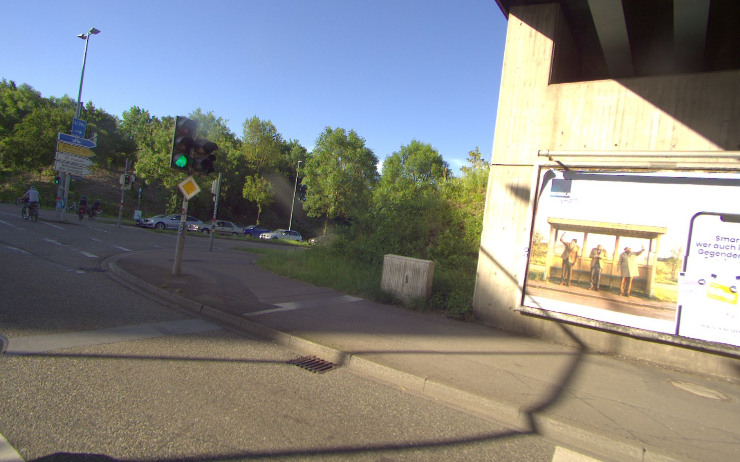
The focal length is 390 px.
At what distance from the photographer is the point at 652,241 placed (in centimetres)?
626

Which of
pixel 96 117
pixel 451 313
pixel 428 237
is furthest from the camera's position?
pixel 96 117

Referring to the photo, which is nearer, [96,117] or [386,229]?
[386,229]

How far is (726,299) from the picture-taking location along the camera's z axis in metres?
5.71

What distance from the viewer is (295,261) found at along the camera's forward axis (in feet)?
44.9

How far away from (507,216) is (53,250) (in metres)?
12.3

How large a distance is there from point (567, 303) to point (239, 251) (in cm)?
1647

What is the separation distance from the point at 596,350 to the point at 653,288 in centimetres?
132

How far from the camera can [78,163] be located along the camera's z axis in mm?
21524

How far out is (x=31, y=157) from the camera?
41.6 meters

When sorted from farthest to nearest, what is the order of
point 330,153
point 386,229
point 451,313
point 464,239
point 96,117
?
point 96,117
point 330,153
point 386,229
point 464,239
point 451,313

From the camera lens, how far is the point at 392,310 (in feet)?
25.7

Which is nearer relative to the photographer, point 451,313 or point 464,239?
point 451,313

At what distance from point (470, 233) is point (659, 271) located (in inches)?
215

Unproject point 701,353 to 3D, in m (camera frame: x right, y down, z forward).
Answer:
(5.10, 1.81, 5.88)

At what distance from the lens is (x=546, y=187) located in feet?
23.3

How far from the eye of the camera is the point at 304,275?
1110 centimetres

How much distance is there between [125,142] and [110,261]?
59166 mm

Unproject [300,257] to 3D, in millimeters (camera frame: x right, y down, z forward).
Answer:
(-2494, 941, 13957)

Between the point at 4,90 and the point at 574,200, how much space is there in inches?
2810

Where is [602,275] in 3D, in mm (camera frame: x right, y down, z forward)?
(3949, 735, 6536)

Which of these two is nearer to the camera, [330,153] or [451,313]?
[451,313]

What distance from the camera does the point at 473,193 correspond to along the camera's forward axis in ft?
47.2
